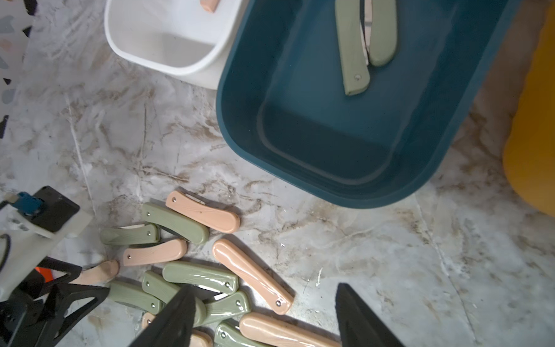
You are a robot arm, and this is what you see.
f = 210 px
Q: How far back is the point at x=165, y=243 relative to the point at x=290, y=159, as seen by the camera?
A: ~3.2 centimeters
Q: How far back is the point at x=28, y=196 relative to the point at x=463, y=28, as seen by the camera?
A: ~2.8 centimeters
Q: How far back is the point at x=68, y=9 relative to the point at x=509, y=96, as seen by the camera?
A: ~15.9 centimeters
